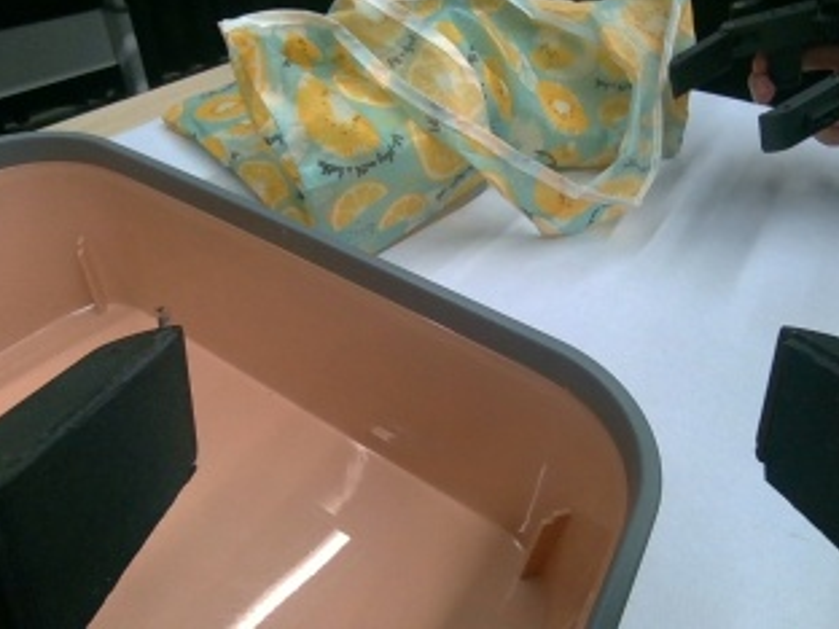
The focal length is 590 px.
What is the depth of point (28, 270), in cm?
25.4
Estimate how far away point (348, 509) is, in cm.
21.6
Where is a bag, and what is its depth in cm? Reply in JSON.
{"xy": [423, 95], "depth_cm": 31.2}
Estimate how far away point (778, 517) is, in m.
0.225
